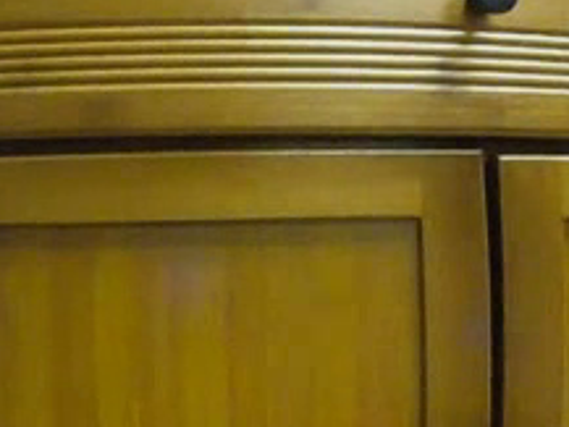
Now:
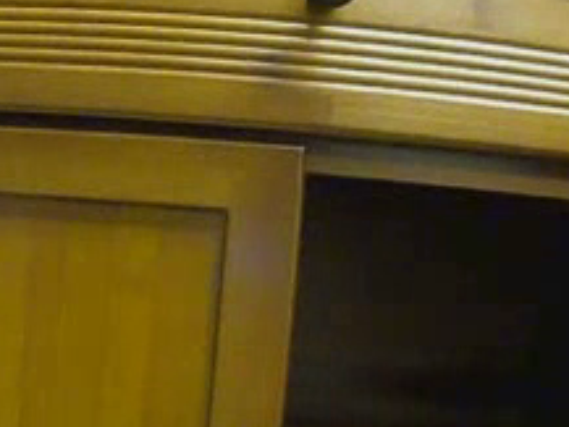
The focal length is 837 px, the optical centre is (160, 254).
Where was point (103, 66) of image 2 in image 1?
[284, 79]
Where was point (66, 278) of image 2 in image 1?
[275, 296]
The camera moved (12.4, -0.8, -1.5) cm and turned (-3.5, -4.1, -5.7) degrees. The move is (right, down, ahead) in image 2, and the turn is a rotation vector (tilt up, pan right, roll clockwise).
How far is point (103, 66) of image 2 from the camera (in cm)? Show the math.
In image 1: (284, 79)
Lens distortion: too large to triangulate
Depth by eye ~ 39.2 cm
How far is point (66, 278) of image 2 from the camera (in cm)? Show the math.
In image 1: (275, 296)
Lens distortion: small
Corrected for the turn = (275, 296) rotated by (3.5, 4.1, 5.7) degrees = (334, 259)
Parallax in x = 334 - 66 = 268 px
Pixels from centre = 334 - 160 = 174 px
Depth = (focal length * move right - pixels from centre * move ahead) / parallax = (837 * 12.4 - 174 * (-1.5)) / 268 = (10378.8 - (-261)) / 268 = 10639.8 / 268 = 39.7 cm
